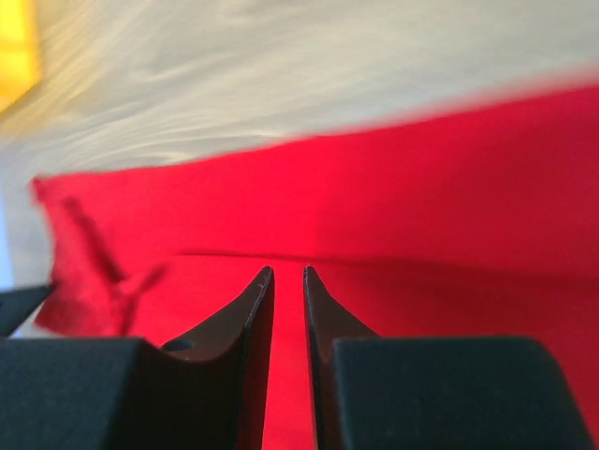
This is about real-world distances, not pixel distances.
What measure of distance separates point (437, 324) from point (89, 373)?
0.498 ft

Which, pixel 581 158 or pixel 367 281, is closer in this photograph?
pixel 581 158

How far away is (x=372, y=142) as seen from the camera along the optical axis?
0.17m

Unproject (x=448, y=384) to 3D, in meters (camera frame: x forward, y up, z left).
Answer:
(0.031, -0.014, -0.013)

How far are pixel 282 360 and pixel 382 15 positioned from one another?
0.18 m

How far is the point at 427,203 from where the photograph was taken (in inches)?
6.01

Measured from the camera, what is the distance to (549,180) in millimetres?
124

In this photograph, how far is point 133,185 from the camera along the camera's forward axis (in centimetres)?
30.9

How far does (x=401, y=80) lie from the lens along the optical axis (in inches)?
6.04

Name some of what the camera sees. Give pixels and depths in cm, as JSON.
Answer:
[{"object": "red t-shirt", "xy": [421, 187], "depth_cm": 15.3}]

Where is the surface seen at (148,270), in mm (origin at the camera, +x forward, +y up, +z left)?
(301, -36, 126)

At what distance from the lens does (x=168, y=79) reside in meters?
0.26

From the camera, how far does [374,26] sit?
15.8 cm

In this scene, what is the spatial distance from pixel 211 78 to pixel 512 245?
196 mm

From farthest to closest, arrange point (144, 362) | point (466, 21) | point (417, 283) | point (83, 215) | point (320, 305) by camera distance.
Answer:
point (83, 215), point (417, 283), point (466, 21), point (320, 305), point (144, 362)

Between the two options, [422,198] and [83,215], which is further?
[83,215]

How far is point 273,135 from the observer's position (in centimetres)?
20.4

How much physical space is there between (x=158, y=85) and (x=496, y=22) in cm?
23.1
